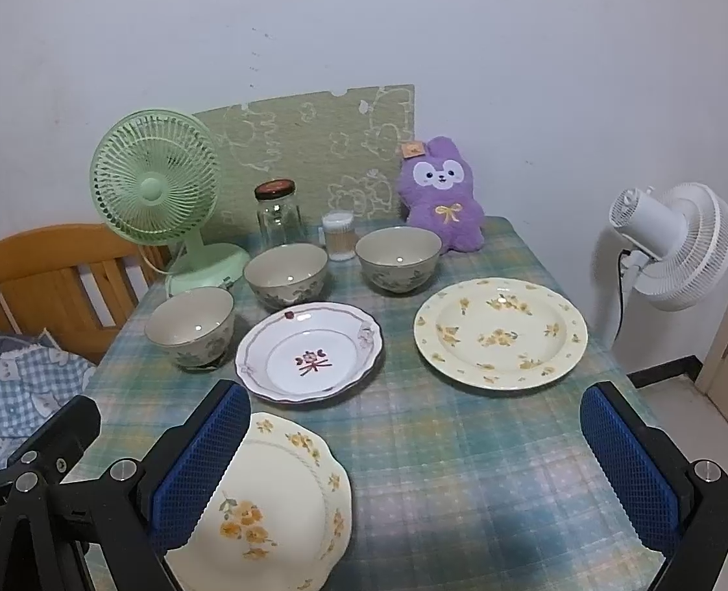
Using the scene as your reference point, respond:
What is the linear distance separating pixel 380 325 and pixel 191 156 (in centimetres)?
35.6

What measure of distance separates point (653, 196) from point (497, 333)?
0.50m

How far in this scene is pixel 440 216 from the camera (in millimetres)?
643

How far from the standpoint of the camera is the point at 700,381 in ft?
3.46

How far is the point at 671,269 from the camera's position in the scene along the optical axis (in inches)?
24.04

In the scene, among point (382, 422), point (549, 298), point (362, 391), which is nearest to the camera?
point (382, 422)

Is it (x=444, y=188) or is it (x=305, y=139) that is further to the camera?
(x=305, y=139)

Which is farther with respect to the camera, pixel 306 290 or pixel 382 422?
pixel 306 290

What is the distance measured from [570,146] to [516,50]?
0.23m

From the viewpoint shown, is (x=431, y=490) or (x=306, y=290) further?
(x=306, y=290)

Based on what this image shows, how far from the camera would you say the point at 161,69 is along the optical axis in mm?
611

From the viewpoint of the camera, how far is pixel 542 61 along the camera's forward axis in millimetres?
615

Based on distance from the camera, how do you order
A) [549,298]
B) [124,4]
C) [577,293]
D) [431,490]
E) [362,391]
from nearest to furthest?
[431,490] < [362,391] < [549,298] < [124,4] < [577,293]

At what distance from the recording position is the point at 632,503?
0.224 feet

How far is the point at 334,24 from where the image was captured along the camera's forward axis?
23.18 inches

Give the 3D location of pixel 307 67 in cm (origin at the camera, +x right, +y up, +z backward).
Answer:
(-11.3, 40.5, -63.2)

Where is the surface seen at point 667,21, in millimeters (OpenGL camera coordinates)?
(646, 602, -525)

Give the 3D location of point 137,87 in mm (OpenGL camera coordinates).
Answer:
(-467, 396, -624)

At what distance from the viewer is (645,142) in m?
0.69

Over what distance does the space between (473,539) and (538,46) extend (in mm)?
787

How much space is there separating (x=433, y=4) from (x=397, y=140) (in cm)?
27.2

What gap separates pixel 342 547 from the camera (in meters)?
0.25

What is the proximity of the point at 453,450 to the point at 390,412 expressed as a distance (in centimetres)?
7.9
